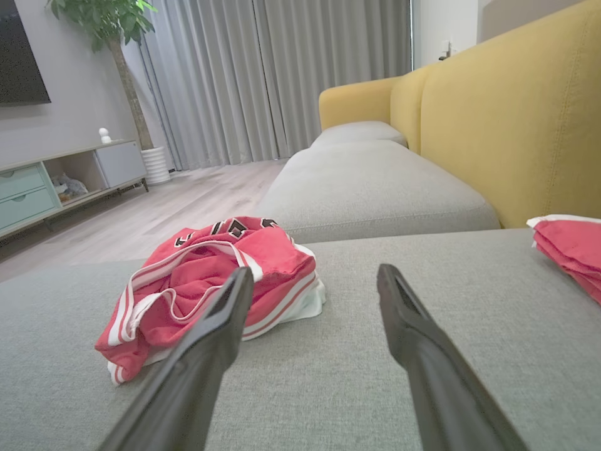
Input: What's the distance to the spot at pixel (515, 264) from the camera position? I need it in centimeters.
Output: Roughly 32.3 cm from the viewpoint.
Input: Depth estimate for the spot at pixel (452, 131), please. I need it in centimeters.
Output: It's about 100.4 cm away.
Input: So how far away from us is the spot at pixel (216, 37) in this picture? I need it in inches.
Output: It's roughly 136.9 in from the lens.
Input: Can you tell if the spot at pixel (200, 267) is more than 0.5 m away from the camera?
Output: nope
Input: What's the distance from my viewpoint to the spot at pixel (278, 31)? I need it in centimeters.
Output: Around 336.9 cm.
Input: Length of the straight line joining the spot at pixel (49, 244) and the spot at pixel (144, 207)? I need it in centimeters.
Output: I'd say 67.6 cm.
